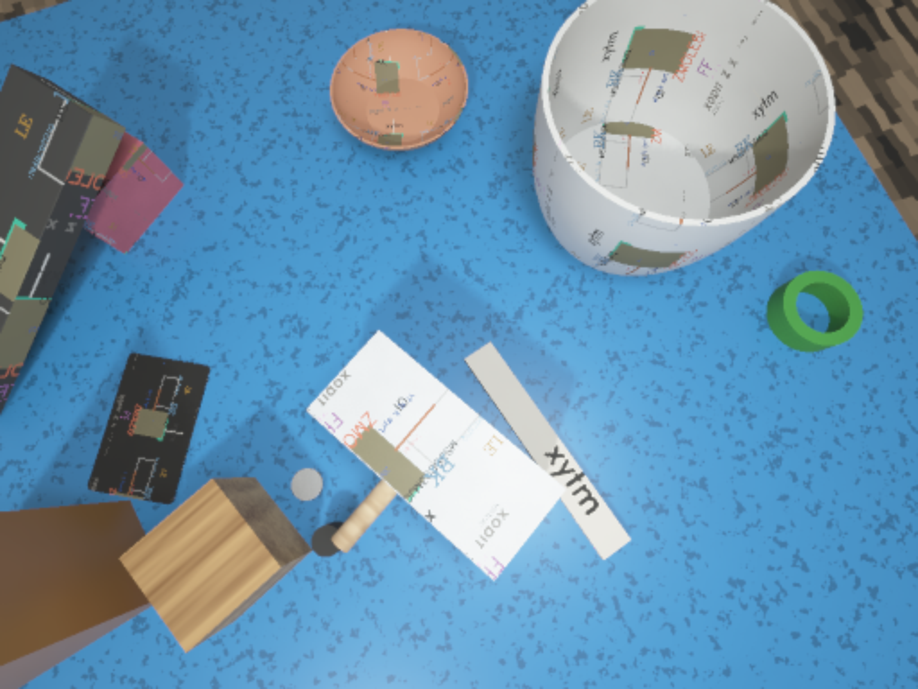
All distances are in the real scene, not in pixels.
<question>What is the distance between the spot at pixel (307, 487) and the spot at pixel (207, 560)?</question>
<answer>7 centimeters.</answer>
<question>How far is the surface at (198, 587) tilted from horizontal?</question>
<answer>0 deg.</answer>
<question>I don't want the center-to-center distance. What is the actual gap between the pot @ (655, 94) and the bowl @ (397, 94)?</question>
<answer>5 centimeters.</answer>
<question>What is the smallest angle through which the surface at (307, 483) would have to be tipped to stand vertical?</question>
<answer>90 deg.</answer>
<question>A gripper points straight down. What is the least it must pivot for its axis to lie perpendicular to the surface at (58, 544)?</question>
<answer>90 deg.</answer>
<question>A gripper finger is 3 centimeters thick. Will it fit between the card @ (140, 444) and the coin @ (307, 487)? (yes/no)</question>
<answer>Yes.</answer>
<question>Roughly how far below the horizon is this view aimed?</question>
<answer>77 deg.</answer>
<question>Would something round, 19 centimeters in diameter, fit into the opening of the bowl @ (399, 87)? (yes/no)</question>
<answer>No.</answer>
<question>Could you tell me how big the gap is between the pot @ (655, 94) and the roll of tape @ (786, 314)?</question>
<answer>5 centimeters.</answer>
